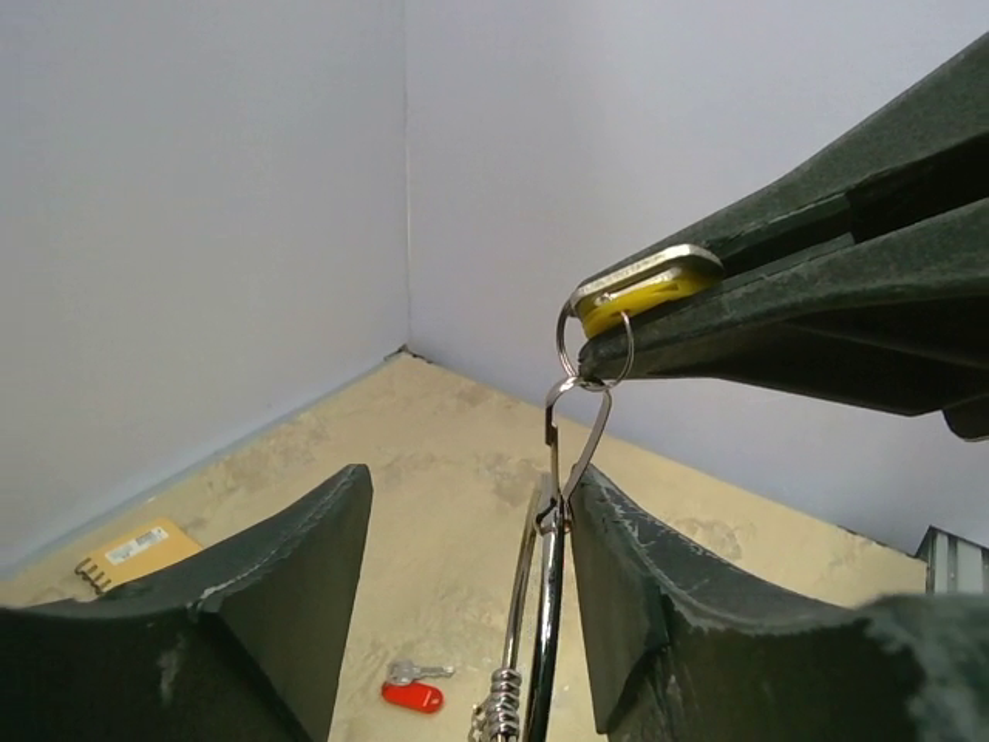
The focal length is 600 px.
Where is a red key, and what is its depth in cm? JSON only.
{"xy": [418, 696], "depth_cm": 45.9}
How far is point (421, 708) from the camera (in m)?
0.451
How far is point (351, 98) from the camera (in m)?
0.729
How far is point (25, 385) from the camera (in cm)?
53.3
